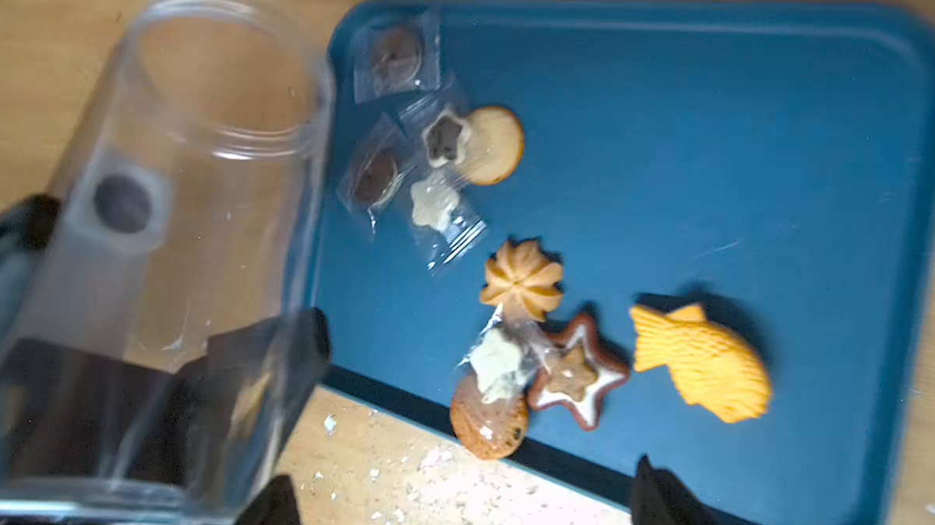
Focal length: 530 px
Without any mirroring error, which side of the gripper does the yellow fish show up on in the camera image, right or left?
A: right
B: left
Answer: A
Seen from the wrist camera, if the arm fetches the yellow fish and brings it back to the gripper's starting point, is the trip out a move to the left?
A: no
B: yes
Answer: A
